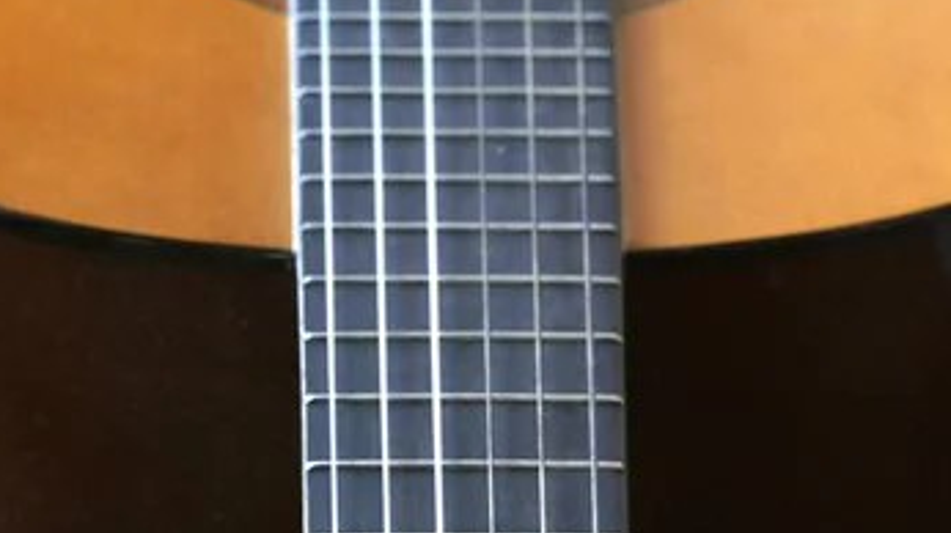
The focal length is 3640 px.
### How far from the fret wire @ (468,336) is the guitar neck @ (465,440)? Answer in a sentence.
It's about 21 mm.

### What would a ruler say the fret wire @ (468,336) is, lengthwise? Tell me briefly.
Roughly 61 mm.

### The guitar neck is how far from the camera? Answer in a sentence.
The guitar neck sits about 693 mm away.

